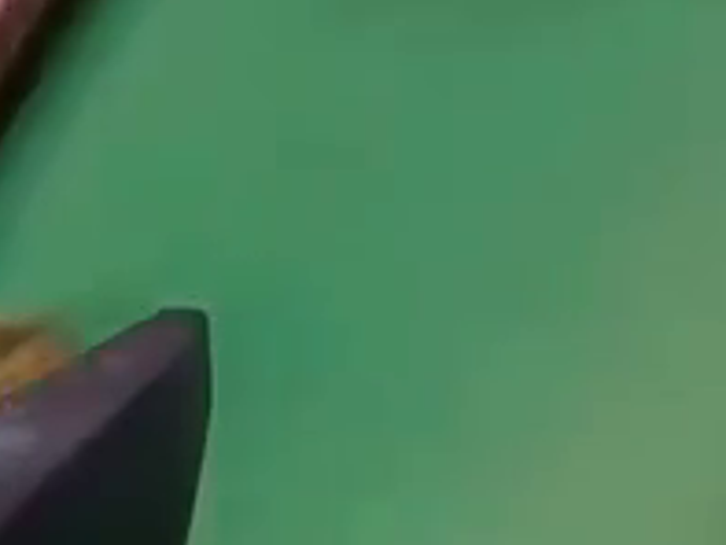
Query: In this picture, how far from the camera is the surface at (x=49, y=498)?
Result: 0.08 m
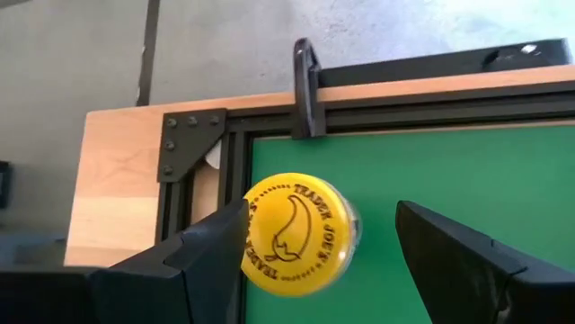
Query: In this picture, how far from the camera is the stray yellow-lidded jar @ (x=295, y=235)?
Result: 0.11 m
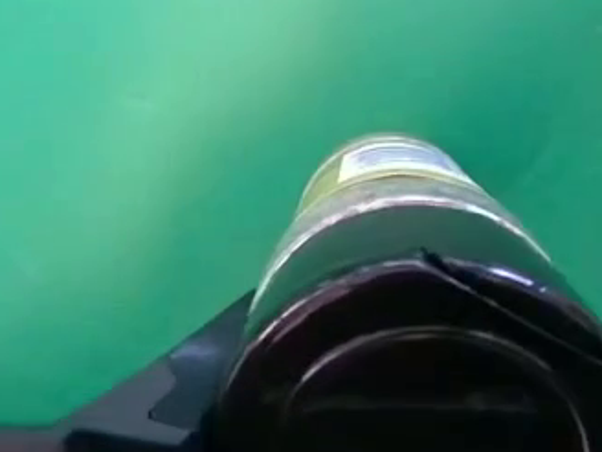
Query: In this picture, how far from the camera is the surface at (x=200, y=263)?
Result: 0.17 m
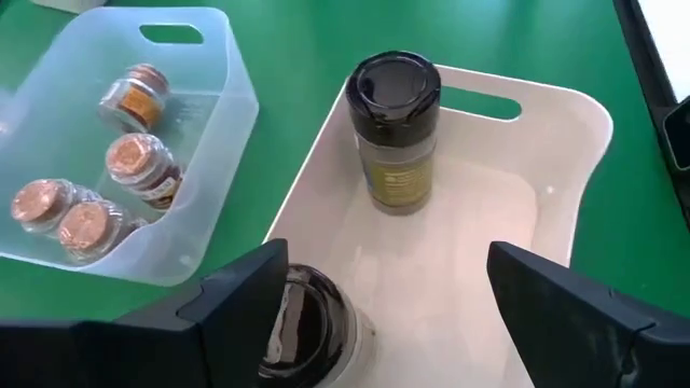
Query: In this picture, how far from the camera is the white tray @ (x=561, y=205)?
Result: 0.20 m
